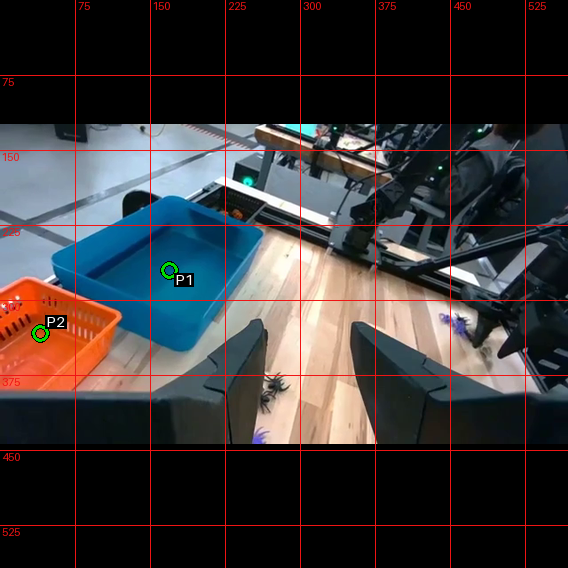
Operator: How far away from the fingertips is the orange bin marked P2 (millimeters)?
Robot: 349
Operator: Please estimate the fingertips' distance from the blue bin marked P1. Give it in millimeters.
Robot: 400
